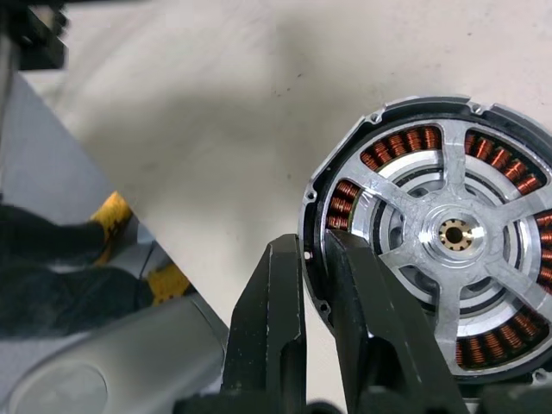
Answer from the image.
**Question:** What's the range from the camera to the spoked rotor at (454, 235)? No need to be exact.
**Answer:** The range from the camera to the spoked rotor at (454, 235) is 94 mm.

**Question:** How far back from the lens is the motor housing at (344, 185)? No need to be exact.
**Answer:** The motor housing at (344, 185) appears at a camera distance of 101 mm.

**Question:** What's the camera's distance to pixel (192, 209)? No need to be exact.
**Answer:** The depth of pixel (192, 209) is 195 mm.

**Question:** Pixel (516, 172) vs pixel (370, 46), which is nearer the lens?
**Answer:** Of the two, pixel (516, 172) and pixel (370, 46), the one nearest the camera is pixel (516, 172).

**Question:** Please compute the straight-line distance between pixel (205, 41) and the motor housing at (344, 185). No need to be exact.
**Answer:** The straight-line distance between pixel (205, 41) and the motor housing at (344, 185) is 158 mm.

**Question:** Measure pixel (192, 209) to the spoked rotor at (454, 235), straight line. No need to be exact.
**Answer:** In the real scene, pixel (192, 209) and the spoked rotor at (454, 235) are separated by 140 mm, point to point.

**Question:** I want to know how far pixel (205, 41) is from the camera. No need to be exact.
**Answer:** Pixel (205, 41) is at a depth of 209 mm.

**Question:** How far apart are pixel (442, 282) and pixel (530, 77) in real space, point to point? No need to be exact.
**Answer:** Between pixel (442, 282) and pixel (530, 77), the distance is 114 mm.

